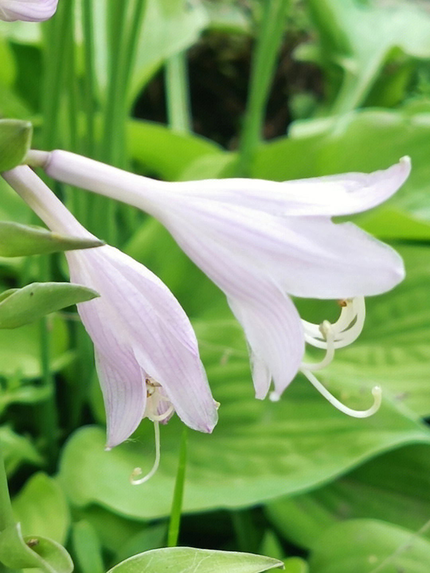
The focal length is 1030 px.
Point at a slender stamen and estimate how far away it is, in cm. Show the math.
Pixel: (339, 404)
Edges: (301, 370), (377, 410)
Apparent span = sqrt((377 - 301)**2 + (410 - 370)**2) = 86 px
Physical span ~ 1.1 cm
Depth = focal length * physical span / apparent span = 1030 * 1.1 / 86 = 13.2 cm
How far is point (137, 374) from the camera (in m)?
0.124
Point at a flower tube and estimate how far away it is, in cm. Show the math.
Pixel: (268, 250)
Edges: (30, 153), (385, 290)
Apparent span = sqrt((385 - 30)**2 + (290 - 153)**2) = 381 px
Physical span ~ 4.5 cm
Depth = focal length * physical span / apparent span = 1030 * 4.5 / 381 = 12.2 cm
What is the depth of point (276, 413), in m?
0.222
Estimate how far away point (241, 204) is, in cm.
12.3
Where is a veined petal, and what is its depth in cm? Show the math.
Pixel: (303, 191)
Edges: (142, 194), (403, 182)
Apparent span = sqrt((403 - 142)**2 + (194 - 182)**2) = 261 px
Physical span ~ 3.1 cm
Depth = focal length * physical span / apparent span = 1030 * 3.1 / 261 = 12.2 cm
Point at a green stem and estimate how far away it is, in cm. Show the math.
Pixel: (177, 494)
Edges: (172, 546), (185, 427)
Apparent span = sqrt((185 - 172)**2 + (546 - 427)**2) = 120 px
Physical span ~ 1.8 cm
Depth = focal length * physical span / apparent span = 1030 * 1.8 / 120 = 15.4 cm
